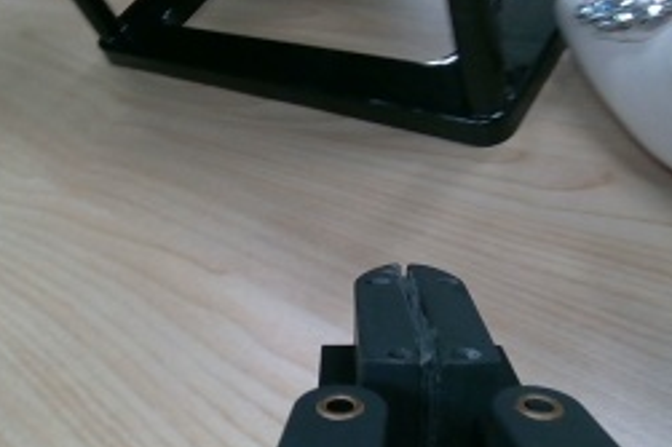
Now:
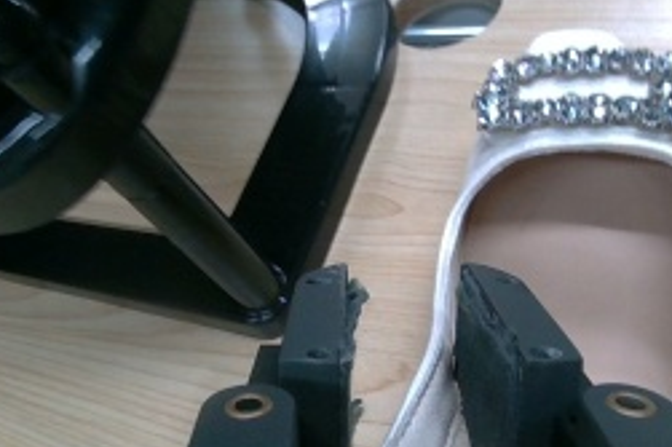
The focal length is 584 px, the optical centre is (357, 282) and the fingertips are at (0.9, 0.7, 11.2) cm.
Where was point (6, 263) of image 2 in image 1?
[240, 71]
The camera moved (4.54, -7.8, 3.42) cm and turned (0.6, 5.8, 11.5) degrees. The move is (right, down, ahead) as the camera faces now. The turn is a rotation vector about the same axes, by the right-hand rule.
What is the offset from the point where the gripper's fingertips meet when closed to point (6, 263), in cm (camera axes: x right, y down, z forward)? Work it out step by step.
Same point in image 1: (240, 71)
Lens distortion: small
With the camera's turn undone = (240, 71) rotated by (-0.6, -5.8, -11.5) degrees = (137, 106)
Parallax in y = 106 - 263 = -157 px
Pixels from centre = 106 - 282 = -176 px
Depth = (focal length · move down - pixels from centre · move ahead) / parallax = (584 · (-7.8) - (-176) · 3.42) / (-157) = (-4555.2 - (-601.92)) / (-157) = -3953.28 / (-157) = 25.2 cm
Right of the camera ≈ -15.3 cm
Down from the camera ≈ -0.8 cm
From the fingertips = (right, down, depth) - fingertips = (-15.3, -0.8, 25.2) - (0.9, 0.7, 11.2) = (-16.2, -1.5, 14.0) cm
If I closed now, would that point be between the fingertips? no
